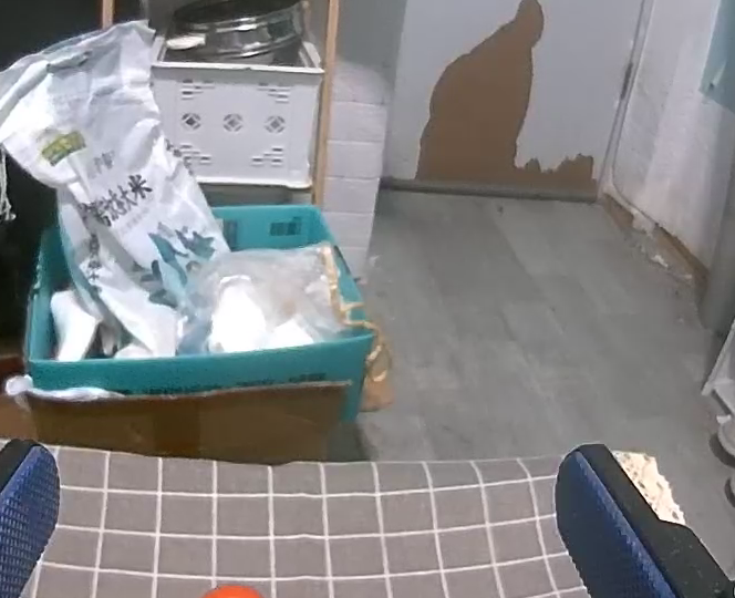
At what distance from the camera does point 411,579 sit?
0.459m

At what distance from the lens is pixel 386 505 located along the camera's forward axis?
19.48 inches

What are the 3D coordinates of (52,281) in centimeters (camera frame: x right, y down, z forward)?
(-36.2, -1.8, 73.1)

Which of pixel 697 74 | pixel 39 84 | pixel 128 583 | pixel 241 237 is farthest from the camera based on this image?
pixel 697 74

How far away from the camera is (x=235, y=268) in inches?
27.32

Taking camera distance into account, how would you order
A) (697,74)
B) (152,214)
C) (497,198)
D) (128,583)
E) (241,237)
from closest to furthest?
(128,583)
(152,214)
(241,237)
(697,74)
(497,198)

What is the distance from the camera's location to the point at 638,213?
186.9cm

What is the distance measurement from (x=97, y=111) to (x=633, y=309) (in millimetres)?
1275

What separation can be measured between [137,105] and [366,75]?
0.581 meters

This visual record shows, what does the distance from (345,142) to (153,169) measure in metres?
0.572

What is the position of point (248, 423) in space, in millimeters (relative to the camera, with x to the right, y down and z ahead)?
(-124, 132, 707)

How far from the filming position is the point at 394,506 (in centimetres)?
49.6

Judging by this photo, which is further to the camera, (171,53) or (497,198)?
(497,198)

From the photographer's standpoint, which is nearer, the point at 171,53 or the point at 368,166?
the point at 171,53

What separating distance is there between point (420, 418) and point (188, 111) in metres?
0.628

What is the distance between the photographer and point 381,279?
148.4 centimetres

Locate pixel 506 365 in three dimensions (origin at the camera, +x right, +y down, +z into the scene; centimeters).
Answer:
(26.7, 12.9, 129.5)

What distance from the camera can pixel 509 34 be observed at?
65.85 inches

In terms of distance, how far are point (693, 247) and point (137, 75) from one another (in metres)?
1.526

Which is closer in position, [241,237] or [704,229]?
[241,237]

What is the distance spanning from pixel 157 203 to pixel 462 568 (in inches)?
20.23

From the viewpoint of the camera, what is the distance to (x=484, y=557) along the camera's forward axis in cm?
47.8

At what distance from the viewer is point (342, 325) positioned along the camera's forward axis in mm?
685
